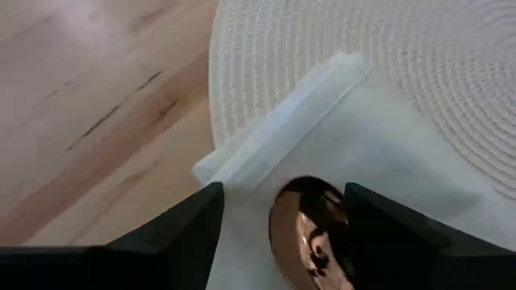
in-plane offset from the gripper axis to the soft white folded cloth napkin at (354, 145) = 4 centimetres to the right / 1 centimetre up
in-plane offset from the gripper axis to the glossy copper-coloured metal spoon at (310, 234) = 1 centimetre to the right / 2 centimetres down
